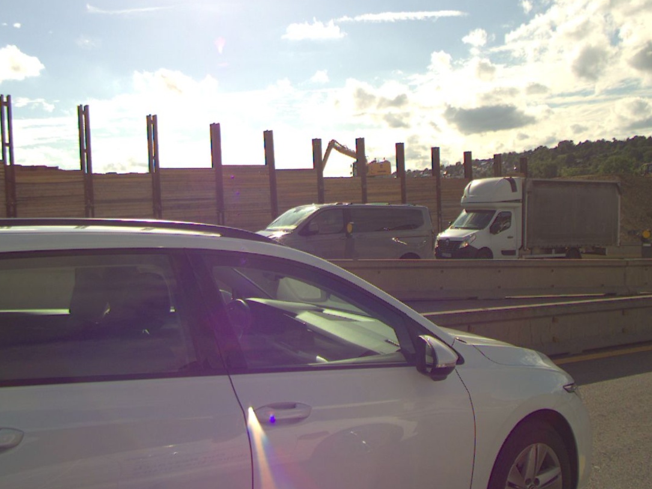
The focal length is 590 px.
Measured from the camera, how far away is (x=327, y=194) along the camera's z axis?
103 feet

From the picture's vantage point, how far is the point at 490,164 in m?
41.3

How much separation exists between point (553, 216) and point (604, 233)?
2860 mm

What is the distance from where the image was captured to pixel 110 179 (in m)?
23.7

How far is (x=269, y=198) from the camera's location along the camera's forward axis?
29072 millimetres

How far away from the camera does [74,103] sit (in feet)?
74.5

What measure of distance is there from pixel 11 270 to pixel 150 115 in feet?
80.5

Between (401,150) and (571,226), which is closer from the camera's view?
(571,226)

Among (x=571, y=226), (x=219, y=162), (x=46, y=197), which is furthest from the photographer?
(x=219, y=162)

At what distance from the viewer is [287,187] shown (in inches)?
1172

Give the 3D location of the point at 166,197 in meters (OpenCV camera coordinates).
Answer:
(-7.06, -1.98, 25.44)

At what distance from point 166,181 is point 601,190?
57.5 ft

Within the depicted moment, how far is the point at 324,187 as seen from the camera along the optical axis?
31420 millimetres

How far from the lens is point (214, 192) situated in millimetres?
27080

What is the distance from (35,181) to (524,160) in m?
33.2

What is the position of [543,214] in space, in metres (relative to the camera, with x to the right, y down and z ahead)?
(7.87, -1.09, 23.15)

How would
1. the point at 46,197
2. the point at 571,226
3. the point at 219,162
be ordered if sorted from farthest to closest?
the point at 219,162, the point at 571,226, the point at 46,197

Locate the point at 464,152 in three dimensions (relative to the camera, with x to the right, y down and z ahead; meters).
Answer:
(8.66, -5.63, 39.16)

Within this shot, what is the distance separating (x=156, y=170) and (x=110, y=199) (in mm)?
2437

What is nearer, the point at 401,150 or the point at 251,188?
the point at 251,188

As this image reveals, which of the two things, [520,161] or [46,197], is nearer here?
[46,197]

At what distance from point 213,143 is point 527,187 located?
13.4m

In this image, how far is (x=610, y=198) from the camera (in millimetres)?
24909
